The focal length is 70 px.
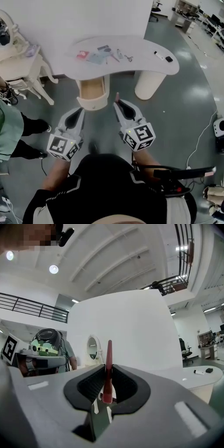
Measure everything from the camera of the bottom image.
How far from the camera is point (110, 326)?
4.561 ft

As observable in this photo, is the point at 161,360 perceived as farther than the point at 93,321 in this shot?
No

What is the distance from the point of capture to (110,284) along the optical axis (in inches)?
178.74

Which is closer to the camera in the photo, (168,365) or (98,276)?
(168,365)

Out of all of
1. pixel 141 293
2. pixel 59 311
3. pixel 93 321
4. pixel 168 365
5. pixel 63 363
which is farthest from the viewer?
pixel 59 311

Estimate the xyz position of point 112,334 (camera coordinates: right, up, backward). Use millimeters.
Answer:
(14, 22, -1340)

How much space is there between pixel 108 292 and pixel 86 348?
5.382m

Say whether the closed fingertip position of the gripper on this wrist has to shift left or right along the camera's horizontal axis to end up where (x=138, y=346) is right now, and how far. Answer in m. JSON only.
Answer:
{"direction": "right", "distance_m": 0.433}

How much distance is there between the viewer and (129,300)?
1197 mm

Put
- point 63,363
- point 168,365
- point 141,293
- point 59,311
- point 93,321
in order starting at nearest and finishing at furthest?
point 63,363 < point 168,365 < point 141,293 < point 93,321 < point 59,311

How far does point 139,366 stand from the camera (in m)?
0.960

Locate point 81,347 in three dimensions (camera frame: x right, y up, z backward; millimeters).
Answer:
(-974, -390, -1993)

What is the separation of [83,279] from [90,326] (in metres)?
4.776

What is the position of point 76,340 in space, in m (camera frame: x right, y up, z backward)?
(-1.295, -0.157, -2.256)

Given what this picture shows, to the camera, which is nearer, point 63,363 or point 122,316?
point 63,363

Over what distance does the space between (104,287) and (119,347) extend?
560.7 cm

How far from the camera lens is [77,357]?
2.122 metres

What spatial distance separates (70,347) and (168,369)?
1.388m

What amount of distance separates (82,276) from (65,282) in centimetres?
136.4

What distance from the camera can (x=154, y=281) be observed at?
3882mm

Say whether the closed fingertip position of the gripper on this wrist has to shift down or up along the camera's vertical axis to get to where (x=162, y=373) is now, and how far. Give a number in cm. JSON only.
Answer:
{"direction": "down", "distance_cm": 41.3}

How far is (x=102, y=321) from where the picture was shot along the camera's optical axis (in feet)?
5.077

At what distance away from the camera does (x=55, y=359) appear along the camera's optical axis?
0.429ft

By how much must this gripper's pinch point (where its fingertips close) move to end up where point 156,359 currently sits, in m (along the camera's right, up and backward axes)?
(0.653, -0.289, -0.725)

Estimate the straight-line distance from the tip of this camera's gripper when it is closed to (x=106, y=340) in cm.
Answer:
130.8

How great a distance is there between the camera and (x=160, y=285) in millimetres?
2087

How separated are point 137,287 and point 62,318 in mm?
6187
